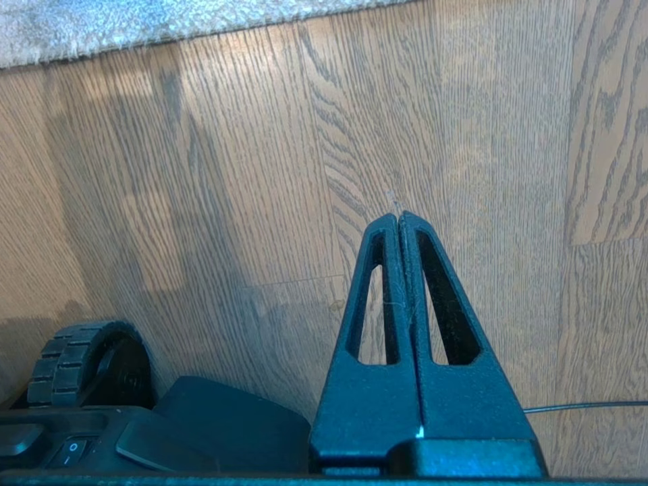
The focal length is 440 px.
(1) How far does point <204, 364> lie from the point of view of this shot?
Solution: 0.58 m
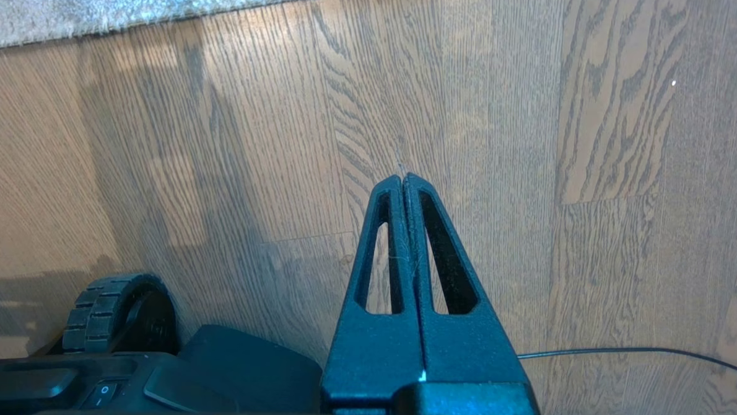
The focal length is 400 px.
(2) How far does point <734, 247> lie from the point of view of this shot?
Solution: 0.51 m
